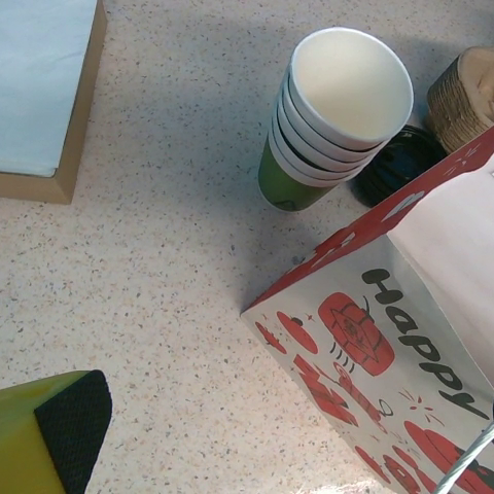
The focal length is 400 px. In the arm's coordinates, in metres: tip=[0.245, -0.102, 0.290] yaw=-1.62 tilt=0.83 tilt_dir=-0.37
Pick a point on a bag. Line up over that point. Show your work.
Bag: at (412, 290)
Going straight down, the gripper lands at: (199, 376)
Gap right in the image ≈ 0.048 m
Gap up in the image ≈ 0.031 m
Image right, in the arm's axes = (cos(yaw), sin(yaw)) = (cos(-1.62), sin(-1.62)) = (-0.049, -0.999)
Image up, in the arm's axes = (-sin(yaw), cos(yaw)) = (0.999, -0.049)
Move = gap right × image right + gap up × image up = 0.048 × (-0.049, -0.999) + 0.031 × (0.999, -0.049) = (0.029, -0.049) m
Target = tip + move = (0.245, -0.102) + (0.029, -0.049) = (0.274, -0.151) m
Distance to move = √(0.029² + (-0.049)²) = 0.057 m
Lined up before the move (within 0.02 m)? 0.057 ≥ 0.02, so no
